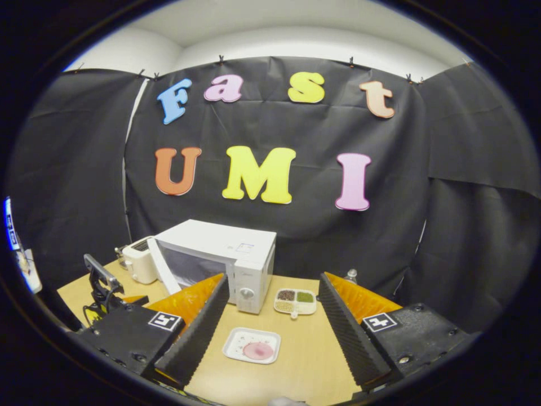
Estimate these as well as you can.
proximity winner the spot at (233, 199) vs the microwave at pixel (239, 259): the microwave at pixel (239, 259)
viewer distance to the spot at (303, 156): 82.6 cm
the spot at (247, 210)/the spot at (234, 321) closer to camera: the spot at (234, 321)
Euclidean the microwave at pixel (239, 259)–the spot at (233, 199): 47.8 cm
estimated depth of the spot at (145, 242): 64.1 cm
